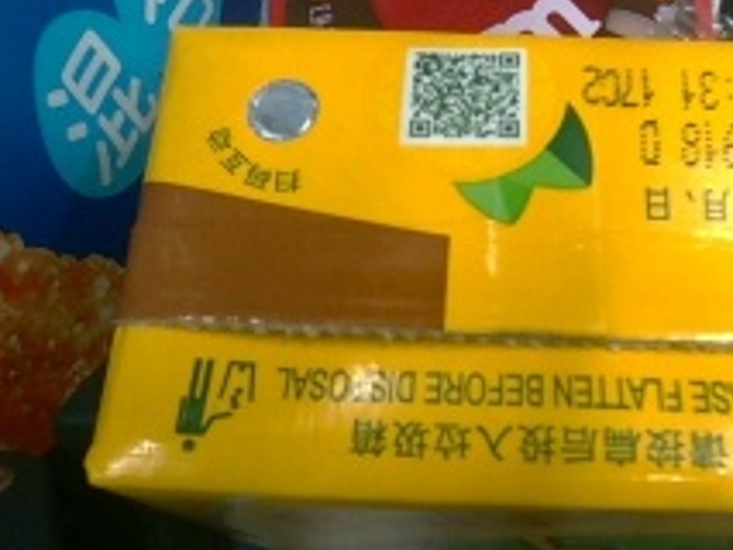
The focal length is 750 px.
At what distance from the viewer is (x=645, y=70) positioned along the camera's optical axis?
0.066m

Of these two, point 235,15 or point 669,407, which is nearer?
point 669,407

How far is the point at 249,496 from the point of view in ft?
0.187

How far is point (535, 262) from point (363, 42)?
0.086 ft

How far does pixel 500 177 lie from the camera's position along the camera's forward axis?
0.063m

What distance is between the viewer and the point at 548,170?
6.3 cm

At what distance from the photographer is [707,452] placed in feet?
0.175

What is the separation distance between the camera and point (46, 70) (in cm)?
6.8

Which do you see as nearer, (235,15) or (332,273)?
(332,273)

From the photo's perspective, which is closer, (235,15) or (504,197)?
(504,197)

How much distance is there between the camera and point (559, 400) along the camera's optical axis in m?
0.056

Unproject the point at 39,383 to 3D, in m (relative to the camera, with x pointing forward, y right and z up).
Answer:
(0.072, -0.031, -0.010)

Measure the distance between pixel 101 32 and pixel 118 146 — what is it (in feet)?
0.035

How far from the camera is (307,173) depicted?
0.215ft

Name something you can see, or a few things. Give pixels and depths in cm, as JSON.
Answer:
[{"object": "yellow carton", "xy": [538, 287], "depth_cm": 5.9}]

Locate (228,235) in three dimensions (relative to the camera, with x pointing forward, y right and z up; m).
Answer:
(0.064, -0.011, 0.003)

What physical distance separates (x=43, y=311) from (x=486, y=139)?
0.045 m

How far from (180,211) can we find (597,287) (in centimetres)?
3.6
